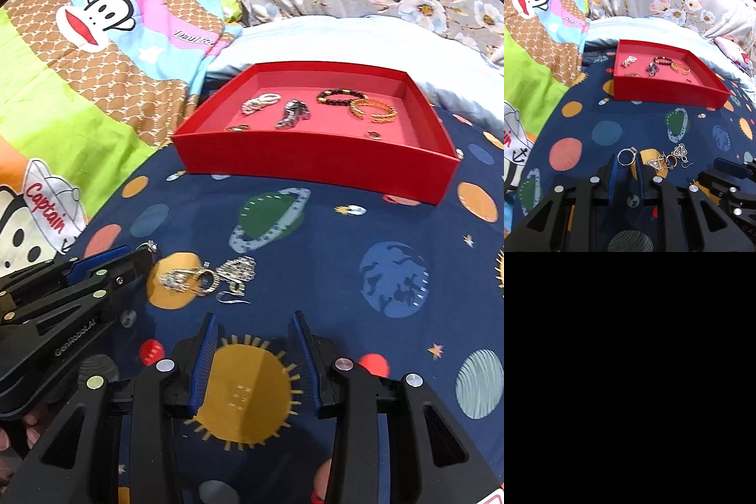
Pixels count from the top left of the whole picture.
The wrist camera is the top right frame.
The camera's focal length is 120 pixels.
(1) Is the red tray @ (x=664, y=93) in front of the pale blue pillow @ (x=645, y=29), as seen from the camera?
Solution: Yes
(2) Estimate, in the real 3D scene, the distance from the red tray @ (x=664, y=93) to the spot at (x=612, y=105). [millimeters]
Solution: 87 millimeters
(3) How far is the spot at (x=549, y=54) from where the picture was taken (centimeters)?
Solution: 21.4 centimeters
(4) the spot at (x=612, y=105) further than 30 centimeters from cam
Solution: No
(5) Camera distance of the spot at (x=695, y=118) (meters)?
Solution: 0.188 meters
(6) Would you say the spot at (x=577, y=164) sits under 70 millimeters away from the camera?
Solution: No
